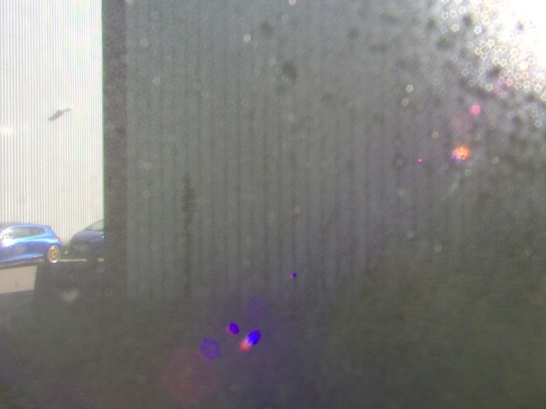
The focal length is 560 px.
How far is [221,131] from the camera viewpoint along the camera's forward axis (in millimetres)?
7268

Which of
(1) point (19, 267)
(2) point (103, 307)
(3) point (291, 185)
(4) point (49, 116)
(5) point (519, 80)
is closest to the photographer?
(5) point (519, 80)

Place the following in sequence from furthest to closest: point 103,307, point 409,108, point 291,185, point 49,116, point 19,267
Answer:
point 49,116 → point 19,267 → point 103,307 → point 291,185 → point 409,108

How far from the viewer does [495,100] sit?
595 centimetres

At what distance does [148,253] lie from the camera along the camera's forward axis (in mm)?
7689

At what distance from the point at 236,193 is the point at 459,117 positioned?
2.87m

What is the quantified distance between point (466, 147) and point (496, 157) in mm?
347

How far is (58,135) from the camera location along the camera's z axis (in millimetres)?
26982

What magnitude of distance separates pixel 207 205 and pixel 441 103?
3.15 metres

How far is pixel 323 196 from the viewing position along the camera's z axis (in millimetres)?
6762

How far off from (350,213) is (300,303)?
136 centimetres

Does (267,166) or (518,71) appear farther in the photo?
(267,166)

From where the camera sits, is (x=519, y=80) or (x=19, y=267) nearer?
(x=519, y=80)

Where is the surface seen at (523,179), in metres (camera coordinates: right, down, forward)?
(2.71, -0.27, 5.83)

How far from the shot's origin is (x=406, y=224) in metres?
6.35

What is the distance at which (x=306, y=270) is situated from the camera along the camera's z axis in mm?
6781

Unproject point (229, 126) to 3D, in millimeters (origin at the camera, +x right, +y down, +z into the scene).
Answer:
(-527, -949, 7267)

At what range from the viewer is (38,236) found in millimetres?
19675

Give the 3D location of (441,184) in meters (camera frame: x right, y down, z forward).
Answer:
(1.90, -0.22, 6.18)

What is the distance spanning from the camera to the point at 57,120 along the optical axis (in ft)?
88.4

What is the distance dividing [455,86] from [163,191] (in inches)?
154

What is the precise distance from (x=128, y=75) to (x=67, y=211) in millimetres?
21001

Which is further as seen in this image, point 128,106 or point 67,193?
point 67,193
